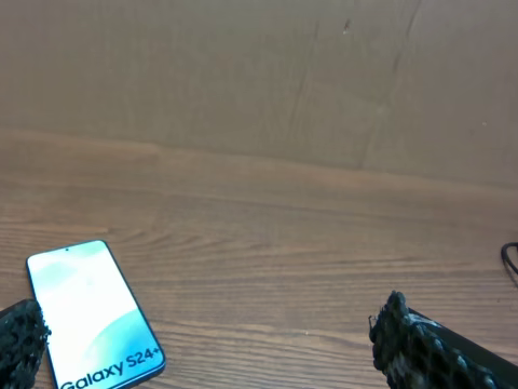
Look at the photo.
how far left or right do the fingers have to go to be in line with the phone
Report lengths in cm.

Left 7.9 cm.

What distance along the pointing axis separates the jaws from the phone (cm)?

10.5 cm.

